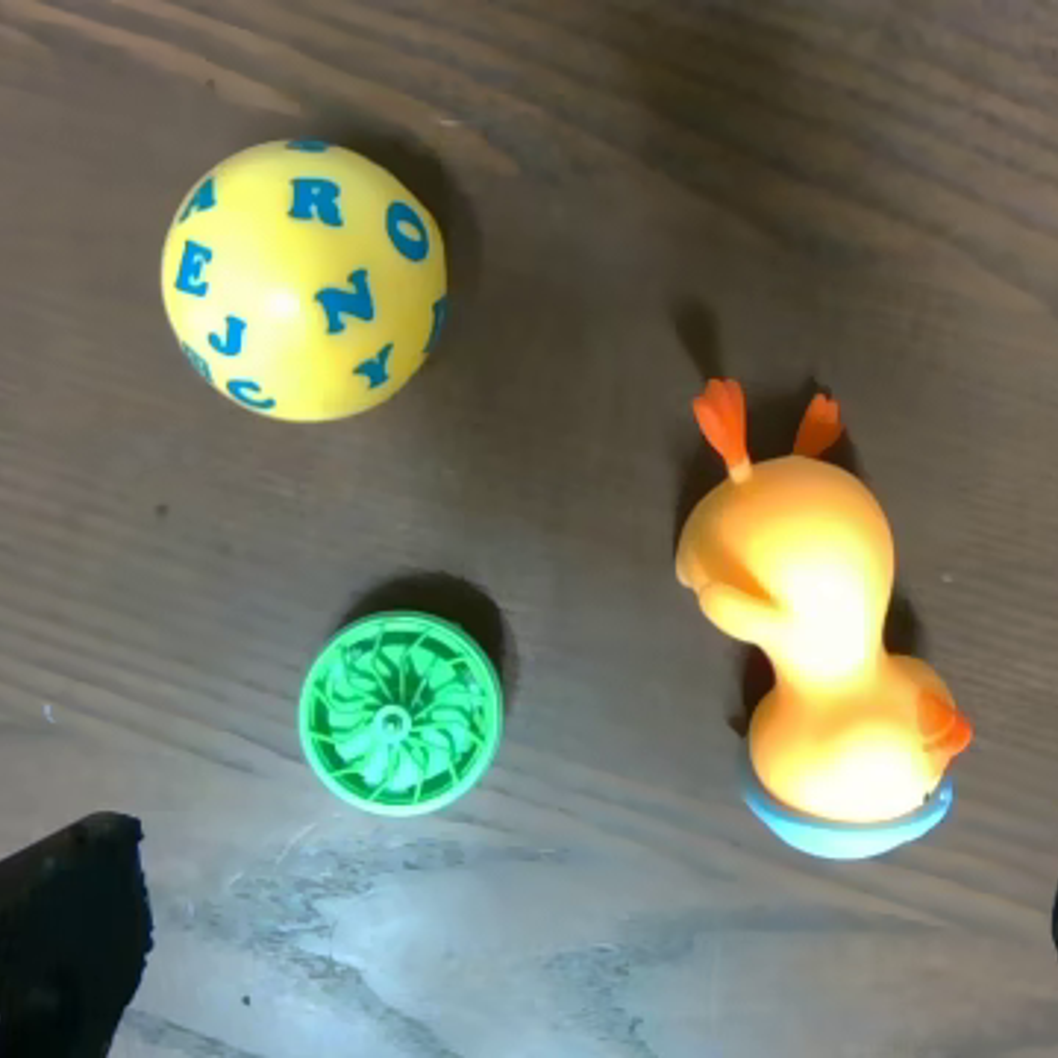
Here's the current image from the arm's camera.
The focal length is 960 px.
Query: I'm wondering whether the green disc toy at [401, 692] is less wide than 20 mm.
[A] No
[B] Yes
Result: [A] No
